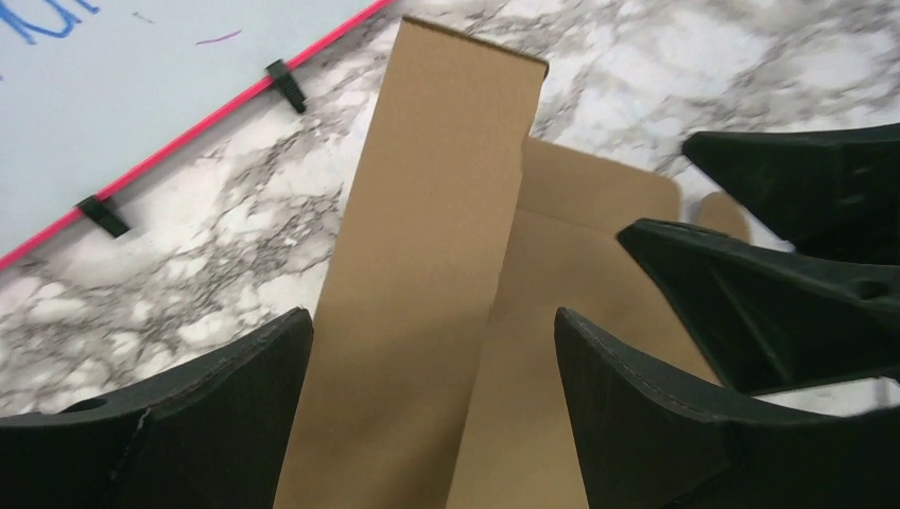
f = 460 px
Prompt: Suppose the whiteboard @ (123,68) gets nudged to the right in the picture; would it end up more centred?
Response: yes

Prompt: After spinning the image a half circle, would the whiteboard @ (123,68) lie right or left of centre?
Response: right

